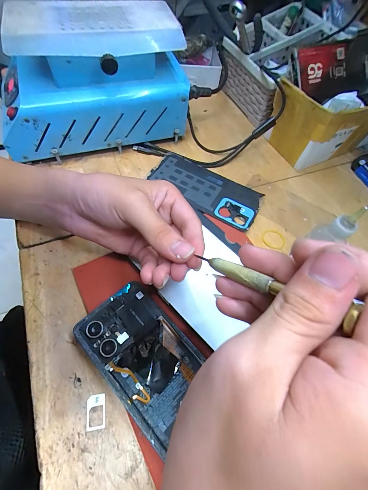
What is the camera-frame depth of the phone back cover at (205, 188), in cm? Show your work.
Edges: (153, 168), (256, 215)
Physical span across the view ~ 15.6 cm
Span in pixels = sqrt((256 - 153)**2 + (215 - 168)**2) = 113 px
Focal length ~ 240 px
Distance = focal length * physical span / span in pixels = 240 * 15.6 / 113 = 33.1 cm
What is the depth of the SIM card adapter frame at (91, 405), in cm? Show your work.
Edges: (96, 394), (96, 431)
Physical span across the view ~ 3.2 cm
Span in pixels = 431 - 394 = 37 px
Distance = focal length * physical span / span in pixels = 240 * 3.2 / 37 = 20.8 cm
